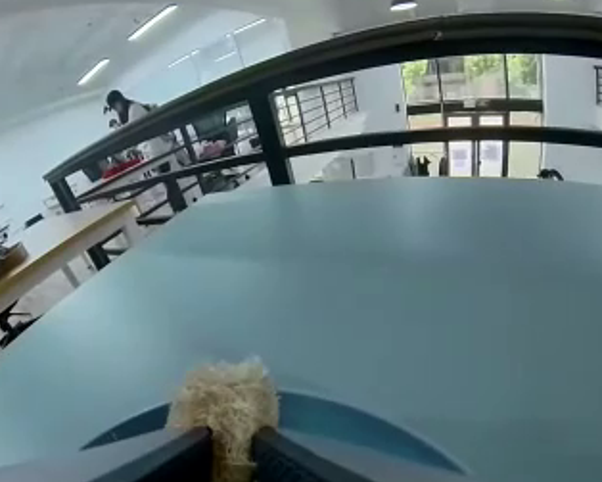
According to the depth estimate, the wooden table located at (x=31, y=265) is 24.1 in from the camera.
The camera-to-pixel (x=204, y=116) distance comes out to 32.0 in.
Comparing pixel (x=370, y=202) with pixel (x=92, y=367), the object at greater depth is pixel (x=370, y=202).
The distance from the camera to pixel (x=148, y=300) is 12.0 in.
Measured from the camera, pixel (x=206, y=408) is 3.7 in away.
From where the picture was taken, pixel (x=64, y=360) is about 8.8 in away.
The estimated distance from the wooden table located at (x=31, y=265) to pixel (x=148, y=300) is 26.5 in.
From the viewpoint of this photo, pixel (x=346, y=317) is 9.2 in away.
